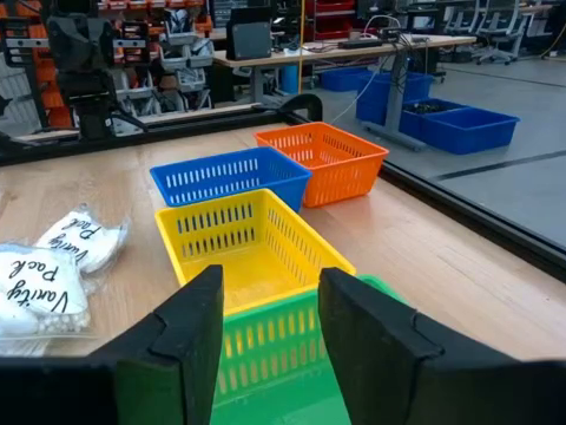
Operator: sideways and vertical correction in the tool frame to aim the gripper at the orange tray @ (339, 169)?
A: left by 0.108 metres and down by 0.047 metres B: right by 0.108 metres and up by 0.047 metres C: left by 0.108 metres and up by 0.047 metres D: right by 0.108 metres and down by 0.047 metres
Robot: D
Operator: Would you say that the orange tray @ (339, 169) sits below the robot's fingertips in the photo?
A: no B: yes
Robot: A
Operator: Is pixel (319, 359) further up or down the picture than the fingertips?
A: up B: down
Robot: B
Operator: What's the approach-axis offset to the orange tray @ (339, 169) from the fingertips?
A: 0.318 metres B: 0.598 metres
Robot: A
